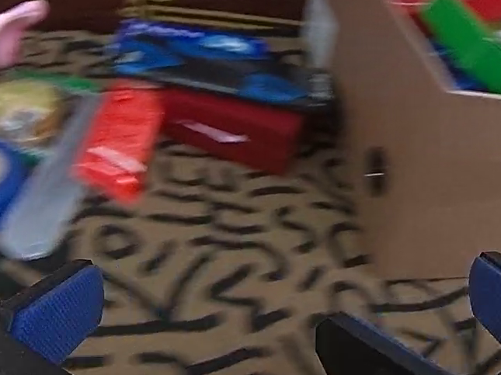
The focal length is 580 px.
Q1. Am I right that the red packet @ (116, 152) is wider than 9 centimetres? (yes/no)
A1. No.

Q2. Please report the distance between the lens and the red packet @ (116, 152). (Unit: cm) No need to be exact. Tell me briefly.
A2. About 31 centimetres from the camera.

